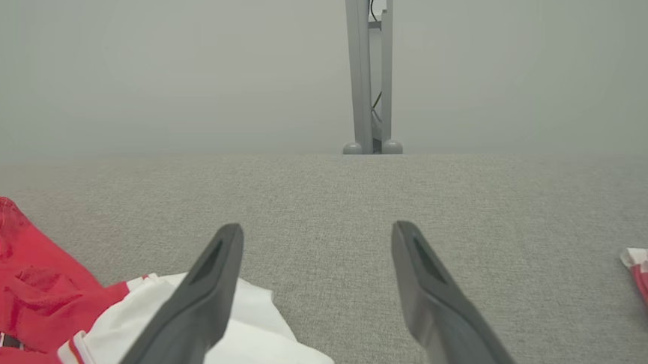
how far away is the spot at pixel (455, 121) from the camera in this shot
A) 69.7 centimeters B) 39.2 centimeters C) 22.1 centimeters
A
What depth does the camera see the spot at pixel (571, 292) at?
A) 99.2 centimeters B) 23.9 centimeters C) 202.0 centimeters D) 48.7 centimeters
B
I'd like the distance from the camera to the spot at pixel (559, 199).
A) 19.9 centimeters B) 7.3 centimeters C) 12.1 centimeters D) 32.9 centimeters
D
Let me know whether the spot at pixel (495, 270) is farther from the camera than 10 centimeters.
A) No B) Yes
B
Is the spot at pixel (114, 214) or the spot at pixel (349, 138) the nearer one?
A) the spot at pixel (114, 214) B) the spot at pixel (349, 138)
A
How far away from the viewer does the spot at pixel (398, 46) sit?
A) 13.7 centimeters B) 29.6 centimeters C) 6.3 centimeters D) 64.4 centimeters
D
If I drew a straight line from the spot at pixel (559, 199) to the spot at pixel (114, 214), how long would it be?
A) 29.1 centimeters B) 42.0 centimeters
B
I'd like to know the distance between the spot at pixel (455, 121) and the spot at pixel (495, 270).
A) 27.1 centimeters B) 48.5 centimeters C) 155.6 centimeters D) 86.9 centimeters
B
